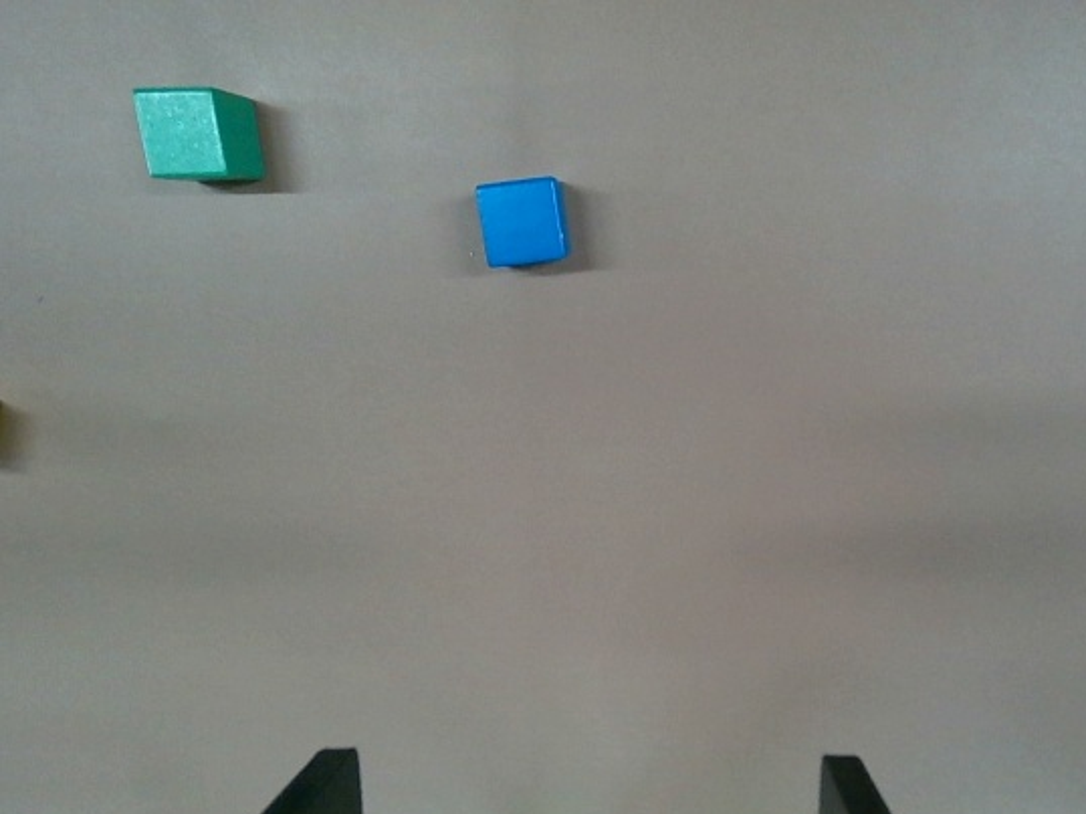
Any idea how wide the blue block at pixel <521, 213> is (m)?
0.048 m
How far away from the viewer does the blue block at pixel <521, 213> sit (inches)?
17.5 in
